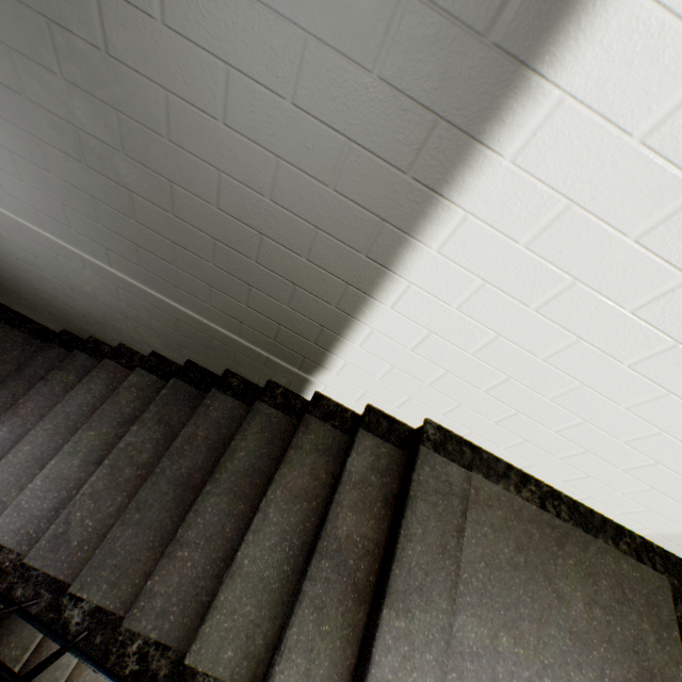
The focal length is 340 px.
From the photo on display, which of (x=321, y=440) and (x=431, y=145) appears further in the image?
(x=321, y=440)

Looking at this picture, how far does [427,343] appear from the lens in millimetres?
1493

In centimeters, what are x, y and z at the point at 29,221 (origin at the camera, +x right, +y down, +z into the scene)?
(-174, -67, 191)

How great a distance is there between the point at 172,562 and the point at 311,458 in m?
0.81

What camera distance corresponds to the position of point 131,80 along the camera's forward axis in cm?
109

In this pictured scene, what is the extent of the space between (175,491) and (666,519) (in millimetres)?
2693

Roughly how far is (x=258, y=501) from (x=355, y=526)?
1.88 feet

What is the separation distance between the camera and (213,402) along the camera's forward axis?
224 centimetres

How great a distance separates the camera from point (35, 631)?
252 cm

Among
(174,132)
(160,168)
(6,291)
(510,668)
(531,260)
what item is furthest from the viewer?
(6,291)

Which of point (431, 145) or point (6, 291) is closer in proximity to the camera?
point (431, 145)

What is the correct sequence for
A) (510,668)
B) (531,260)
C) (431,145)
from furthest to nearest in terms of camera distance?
(510,668), (531,260), (431,145)

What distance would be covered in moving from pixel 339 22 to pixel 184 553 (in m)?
2.12

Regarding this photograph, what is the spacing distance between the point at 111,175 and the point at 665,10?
1750mm

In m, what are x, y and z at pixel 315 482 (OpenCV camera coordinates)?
(-0.14, 0.78, 1.88)

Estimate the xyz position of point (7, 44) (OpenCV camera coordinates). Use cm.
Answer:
(-112, -100, 115)

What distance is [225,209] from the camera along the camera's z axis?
134 centimetres

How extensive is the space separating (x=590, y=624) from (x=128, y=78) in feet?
9.77

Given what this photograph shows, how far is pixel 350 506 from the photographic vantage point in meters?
1.71

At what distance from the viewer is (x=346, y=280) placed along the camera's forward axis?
1.39m

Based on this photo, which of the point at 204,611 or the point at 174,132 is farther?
the point at 204,611

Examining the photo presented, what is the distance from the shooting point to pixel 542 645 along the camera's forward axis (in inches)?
60.5

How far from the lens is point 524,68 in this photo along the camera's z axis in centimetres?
75
